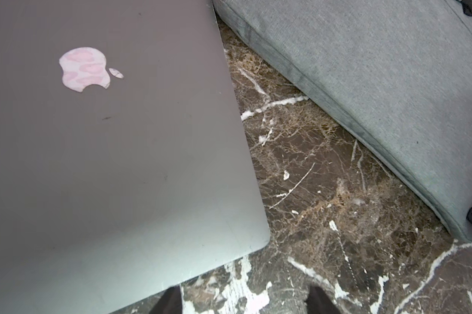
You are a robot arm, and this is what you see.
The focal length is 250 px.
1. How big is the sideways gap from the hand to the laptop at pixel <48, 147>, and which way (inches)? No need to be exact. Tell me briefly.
5 inches left, approximately.
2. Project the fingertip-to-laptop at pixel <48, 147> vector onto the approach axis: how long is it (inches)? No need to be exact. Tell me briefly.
3 inches or so.
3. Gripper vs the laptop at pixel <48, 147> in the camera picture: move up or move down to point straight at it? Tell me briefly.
It's up.
